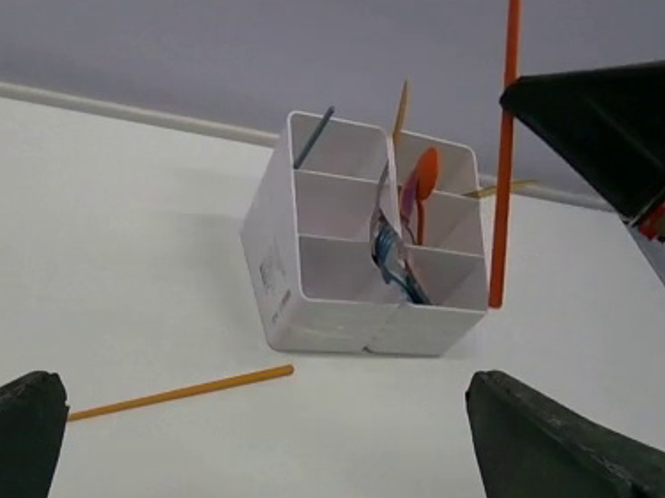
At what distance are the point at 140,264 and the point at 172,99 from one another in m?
0.245

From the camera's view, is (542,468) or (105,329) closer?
(542,468)

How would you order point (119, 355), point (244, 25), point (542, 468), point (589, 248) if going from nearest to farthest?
point (542, 468), point (119, 355), point (244, 25), point (589, 248)

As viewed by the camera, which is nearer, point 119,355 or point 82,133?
point 119,355

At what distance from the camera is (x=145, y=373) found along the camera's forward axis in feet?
1.621

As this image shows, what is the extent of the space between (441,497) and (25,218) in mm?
399

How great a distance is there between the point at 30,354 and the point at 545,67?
64.7 centimetres

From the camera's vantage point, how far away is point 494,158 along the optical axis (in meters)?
0.923

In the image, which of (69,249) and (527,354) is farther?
(527,354)

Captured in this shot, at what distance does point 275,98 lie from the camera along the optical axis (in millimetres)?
770

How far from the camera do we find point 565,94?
1.013ft

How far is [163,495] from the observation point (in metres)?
0.436

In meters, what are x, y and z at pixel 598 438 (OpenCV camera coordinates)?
(0.039, 0.028, 0.102)

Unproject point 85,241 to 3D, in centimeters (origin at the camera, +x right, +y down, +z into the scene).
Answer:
(-20.2, -0.6, 55.6)

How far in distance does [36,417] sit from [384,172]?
1.604 feet

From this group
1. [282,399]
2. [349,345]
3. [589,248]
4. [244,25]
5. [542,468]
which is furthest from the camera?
[589,248]

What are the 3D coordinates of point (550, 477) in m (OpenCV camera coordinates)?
(0.034, 0.036, 0.106)

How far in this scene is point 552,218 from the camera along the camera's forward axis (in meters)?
0.918

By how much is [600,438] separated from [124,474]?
395 mm

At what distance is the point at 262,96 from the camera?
764mm

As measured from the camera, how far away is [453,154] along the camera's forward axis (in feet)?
2.133

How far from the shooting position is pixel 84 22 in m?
0.652

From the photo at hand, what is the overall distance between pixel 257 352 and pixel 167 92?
1.066 feet
